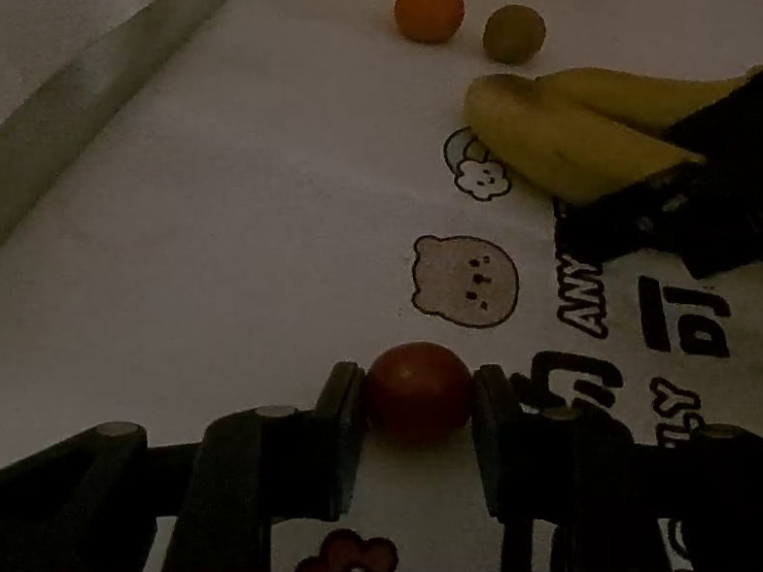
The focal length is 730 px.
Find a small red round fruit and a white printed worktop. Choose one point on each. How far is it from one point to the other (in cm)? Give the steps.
Small red round fruit: pixel (418, 388), depth ≈ 15.0 cm
White printed worktop: pixel (236, 220), depth ≈ 21.7 cm
Difference in the image plane ≈ 6.5 cm
Depth difference = 21.7 − 15.0 = 6.7 cm
Straight-line distance = √(difference in the image plane² + depth difference²) = √(6.5² + 6.7²) = 9.3 cm
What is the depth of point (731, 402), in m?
0.189
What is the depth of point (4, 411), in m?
0.148
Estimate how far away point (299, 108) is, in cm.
27.3
